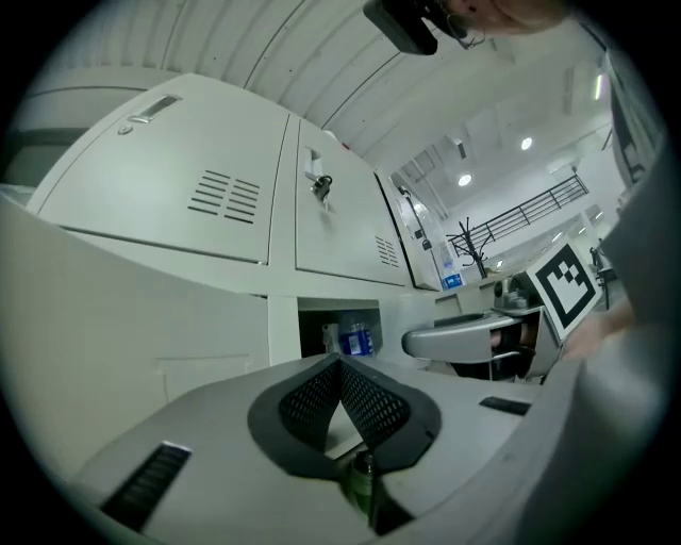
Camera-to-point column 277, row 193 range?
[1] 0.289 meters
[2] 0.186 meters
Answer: 2
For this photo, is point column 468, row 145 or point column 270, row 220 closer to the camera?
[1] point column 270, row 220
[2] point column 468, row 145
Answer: 1
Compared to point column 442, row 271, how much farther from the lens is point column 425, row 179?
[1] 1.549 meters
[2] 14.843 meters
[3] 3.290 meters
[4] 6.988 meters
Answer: 3
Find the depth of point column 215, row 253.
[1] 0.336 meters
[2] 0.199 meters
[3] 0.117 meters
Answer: 3
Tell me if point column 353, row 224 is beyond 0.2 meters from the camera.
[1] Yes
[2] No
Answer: 1
